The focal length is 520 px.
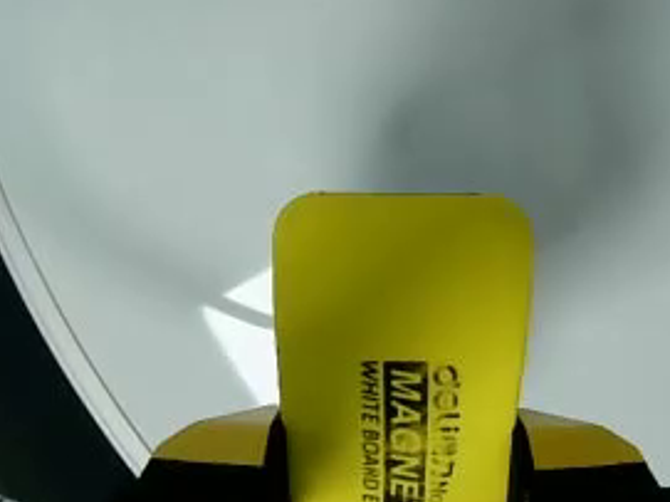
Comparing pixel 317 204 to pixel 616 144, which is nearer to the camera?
pixel 317 204

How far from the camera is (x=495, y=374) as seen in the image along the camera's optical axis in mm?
88

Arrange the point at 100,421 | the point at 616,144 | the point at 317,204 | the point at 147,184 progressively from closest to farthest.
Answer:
the point at 317,204, the point at 616,144, the point at 147,184, the point at 100,421

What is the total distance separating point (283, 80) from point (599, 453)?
0.148 m

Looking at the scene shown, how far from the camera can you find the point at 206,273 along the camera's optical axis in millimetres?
190

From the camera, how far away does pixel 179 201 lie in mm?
185

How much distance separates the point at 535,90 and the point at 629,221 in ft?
0.195

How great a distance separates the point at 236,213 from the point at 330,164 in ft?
0.125

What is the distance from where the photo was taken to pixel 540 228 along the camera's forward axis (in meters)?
0.171

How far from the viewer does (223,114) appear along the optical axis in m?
0.177

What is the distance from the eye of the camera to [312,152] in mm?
176

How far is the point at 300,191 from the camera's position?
17.9cm

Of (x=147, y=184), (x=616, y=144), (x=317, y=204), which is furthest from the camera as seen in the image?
(x=147, y=184)

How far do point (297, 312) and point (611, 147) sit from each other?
13.4 centimetres

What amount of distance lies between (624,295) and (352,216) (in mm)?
136

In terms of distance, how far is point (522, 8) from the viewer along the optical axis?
0.156 metres

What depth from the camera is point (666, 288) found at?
170mm

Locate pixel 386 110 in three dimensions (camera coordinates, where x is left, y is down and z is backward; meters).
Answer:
(-0.017, -0.047, -0.170)

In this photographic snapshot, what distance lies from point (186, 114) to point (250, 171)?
3.2cm

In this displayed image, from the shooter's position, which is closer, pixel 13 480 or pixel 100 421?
pixel 100 421

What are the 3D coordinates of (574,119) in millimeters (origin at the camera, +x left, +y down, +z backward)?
(-82, -44, -162)

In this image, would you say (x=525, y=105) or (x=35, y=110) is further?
(x=35, y=110)

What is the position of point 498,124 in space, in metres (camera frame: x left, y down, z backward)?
(-0.055, -0.042, -0.166)
